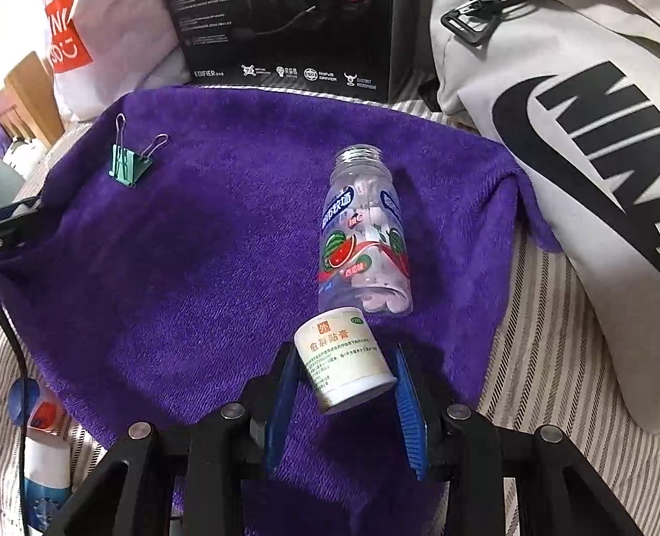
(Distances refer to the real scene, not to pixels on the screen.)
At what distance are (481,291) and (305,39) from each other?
214 millimetres

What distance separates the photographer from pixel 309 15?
0.562ft

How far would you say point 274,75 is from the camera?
0.232 m

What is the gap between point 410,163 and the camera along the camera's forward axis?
16.2 cm

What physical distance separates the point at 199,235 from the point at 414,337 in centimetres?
12.6

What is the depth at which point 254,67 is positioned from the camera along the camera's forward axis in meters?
0.230

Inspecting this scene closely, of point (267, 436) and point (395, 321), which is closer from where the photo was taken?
point (267, 436)

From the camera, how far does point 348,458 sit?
109 millimetres

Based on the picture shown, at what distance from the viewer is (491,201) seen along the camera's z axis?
0.433 ft

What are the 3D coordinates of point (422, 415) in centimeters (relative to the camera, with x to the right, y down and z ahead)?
(2.4, 3.9, 7.4)

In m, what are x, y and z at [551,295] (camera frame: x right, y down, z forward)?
(0.119, 0.014, 0.138)

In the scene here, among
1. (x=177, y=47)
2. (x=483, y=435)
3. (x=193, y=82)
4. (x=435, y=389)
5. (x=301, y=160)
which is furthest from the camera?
(x=193, y=82)

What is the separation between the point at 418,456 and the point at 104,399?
0.516 feet

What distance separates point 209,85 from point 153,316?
245mm

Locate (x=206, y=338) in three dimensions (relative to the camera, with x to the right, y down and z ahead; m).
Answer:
(-0.059, 0.033, 0.139)

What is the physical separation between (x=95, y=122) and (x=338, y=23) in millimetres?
228

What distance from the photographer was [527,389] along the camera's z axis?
11.8 cm

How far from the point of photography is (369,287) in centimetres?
11.1

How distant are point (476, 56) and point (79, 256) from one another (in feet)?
0.935

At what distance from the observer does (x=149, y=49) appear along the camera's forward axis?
21.6 centimetres

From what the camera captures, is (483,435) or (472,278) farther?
(472,278)

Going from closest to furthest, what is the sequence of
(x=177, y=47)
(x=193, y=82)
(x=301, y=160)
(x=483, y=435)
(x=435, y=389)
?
(x=483, y=435) → (x=435, y=389) → (x=301, y=160) → (x=177, y=47) → (x=193, y=82)

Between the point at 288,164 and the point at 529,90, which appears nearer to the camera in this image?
the point at 529,90
